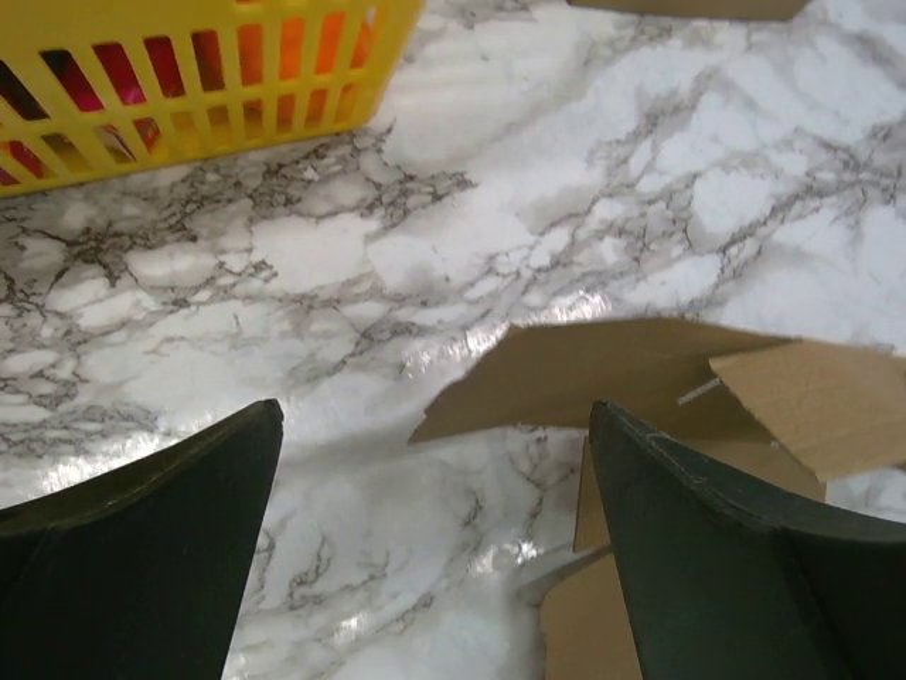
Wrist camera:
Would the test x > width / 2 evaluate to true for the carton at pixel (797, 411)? yes
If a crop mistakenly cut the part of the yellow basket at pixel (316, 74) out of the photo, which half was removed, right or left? left
